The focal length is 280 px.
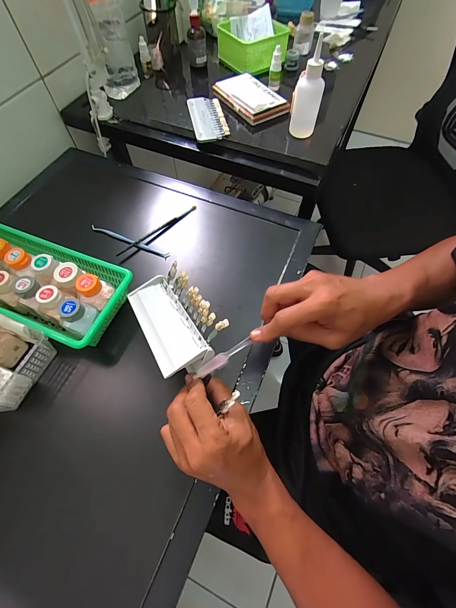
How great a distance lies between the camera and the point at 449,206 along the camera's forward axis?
0.985 metres

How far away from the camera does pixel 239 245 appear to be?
1.696ft

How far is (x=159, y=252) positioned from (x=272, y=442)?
0.428 meters

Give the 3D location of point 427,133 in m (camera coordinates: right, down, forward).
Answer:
(0.729, -0.622, 1.016)

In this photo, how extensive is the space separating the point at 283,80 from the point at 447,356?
767mm

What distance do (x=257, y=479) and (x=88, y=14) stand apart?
802mm

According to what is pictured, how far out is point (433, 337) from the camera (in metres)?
0.297

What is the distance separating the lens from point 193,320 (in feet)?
1.148

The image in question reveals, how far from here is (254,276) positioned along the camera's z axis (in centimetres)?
48.6

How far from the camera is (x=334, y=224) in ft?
3.459

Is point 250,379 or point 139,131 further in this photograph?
point 139,131

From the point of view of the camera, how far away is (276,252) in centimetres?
51.2

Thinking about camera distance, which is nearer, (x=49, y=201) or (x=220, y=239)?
(x=220, y=239)

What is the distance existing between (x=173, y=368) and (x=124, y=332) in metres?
0.168

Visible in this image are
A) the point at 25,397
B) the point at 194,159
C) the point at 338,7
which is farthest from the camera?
the point at 338,7

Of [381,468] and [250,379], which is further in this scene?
[250,379]

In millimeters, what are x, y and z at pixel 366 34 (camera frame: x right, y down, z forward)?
(394, -766, 791)

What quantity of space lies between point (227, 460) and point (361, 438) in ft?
0.515

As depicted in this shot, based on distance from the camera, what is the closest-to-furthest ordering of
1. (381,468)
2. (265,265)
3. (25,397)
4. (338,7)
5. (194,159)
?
1. (381,468)
2. (25,397)
3. (265,265)
4. (194,159)
5. (338,7)

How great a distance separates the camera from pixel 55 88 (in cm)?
62.2

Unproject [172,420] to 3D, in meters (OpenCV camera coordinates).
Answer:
(-0.057, 0.120, 0.288)

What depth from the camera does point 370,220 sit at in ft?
3.413

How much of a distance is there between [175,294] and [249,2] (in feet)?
3.238
